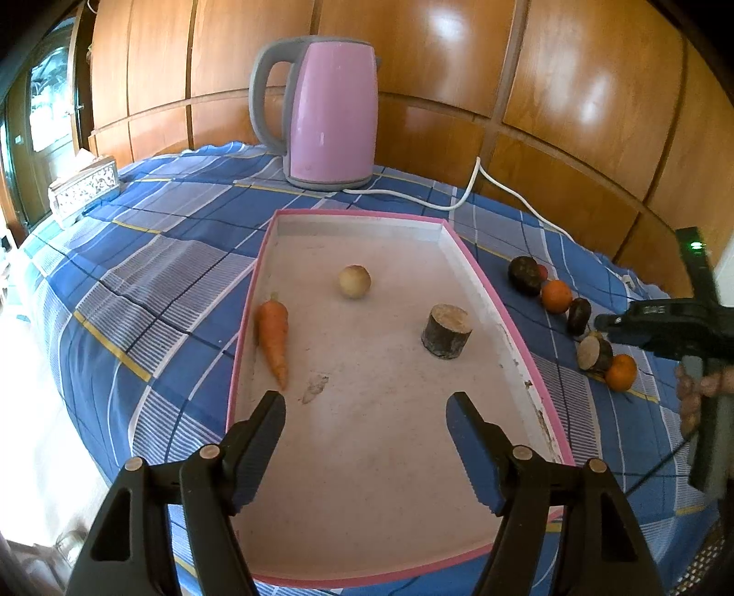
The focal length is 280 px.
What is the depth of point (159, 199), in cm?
36.1
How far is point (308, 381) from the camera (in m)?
0.176
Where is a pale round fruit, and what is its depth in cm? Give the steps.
Location: (355, 282)
Edge pixels: (349, 266), (360, 297)
Apparent size = √((360 - 349)² + (297 - 266)²) = 33 px
Real size ≈ 2.7 cm
Depth = focal length × real size / apparent size = 280 × 2.7 / 33 = 22.9 cm
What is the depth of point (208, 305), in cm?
20.9
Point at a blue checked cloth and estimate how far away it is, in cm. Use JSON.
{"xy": [133, 296], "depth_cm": 20.3}
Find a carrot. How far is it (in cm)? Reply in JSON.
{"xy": [271, 319], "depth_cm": 18.1}
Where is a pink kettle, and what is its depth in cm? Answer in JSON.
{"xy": [330, 102], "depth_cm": 29.7}
